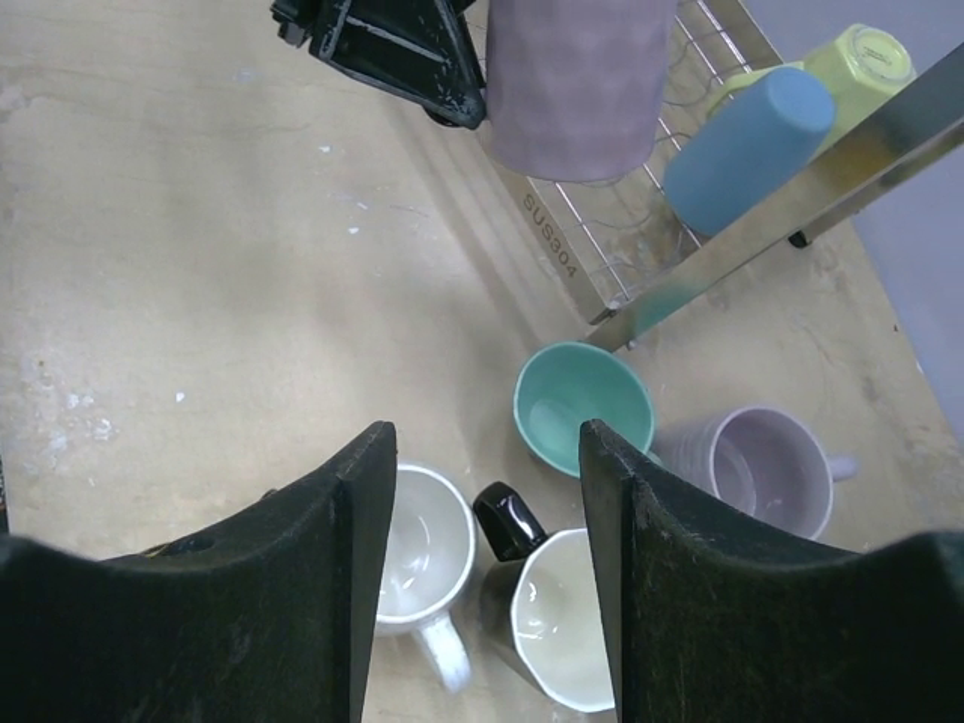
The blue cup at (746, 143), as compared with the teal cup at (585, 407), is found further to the right in the image.
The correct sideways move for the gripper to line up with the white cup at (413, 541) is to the left.
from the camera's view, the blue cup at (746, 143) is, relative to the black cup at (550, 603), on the right.
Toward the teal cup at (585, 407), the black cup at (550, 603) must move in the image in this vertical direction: up.
